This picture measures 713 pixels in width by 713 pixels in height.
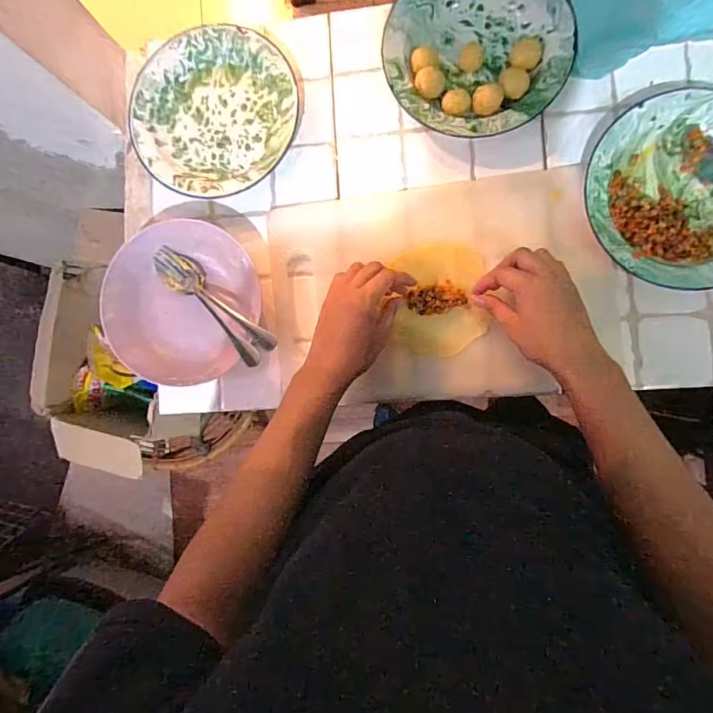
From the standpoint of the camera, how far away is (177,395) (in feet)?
1.904

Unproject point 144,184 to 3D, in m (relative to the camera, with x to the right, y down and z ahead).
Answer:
(-0.281, -0.229, 0.596)

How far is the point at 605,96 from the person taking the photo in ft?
1.735

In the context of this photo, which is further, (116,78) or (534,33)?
(116,78)

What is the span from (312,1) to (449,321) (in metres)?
1.447

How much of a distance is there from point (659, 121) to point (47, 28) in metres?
0.674

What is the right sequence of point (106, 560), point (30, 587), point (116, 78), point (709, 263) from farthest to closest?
point (106, 560), point (30, 587), point (116, 78), point (709, 263)

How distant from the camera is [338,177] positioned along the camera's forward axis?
563mm

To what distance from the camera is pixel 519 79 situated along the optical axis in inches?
20.80

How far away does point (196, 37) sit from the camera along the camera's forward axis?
565mm

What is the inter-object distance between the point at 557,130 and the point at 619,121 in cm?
6.4

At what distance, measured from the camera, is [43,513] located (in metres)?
1.514

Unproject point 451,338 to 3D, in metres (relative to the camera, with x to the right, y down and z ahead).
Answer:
(0.113, -0.022, 0.538)

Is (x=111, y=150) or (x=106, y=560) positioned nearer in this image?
(x=111, y=150)

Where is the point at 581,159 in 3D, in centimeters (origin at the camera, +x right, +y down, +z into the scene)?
(26.4, -23.1, 52.8)

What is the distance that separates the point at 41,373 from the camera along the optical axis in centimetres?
89.6

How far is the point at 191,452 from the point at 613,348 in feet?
3.013

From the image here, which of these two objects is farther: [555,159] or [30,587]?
[30,587]

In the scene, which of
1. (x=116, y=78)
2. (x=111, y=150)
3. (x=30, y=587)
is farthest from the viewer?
(x=30, y=587)

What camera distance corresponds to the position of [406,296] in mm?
531

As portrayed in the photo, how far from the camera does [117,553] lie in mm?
1458

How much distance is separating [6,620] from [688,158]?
166.7cm

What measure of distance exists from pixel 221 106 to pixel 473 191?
13.37 inches
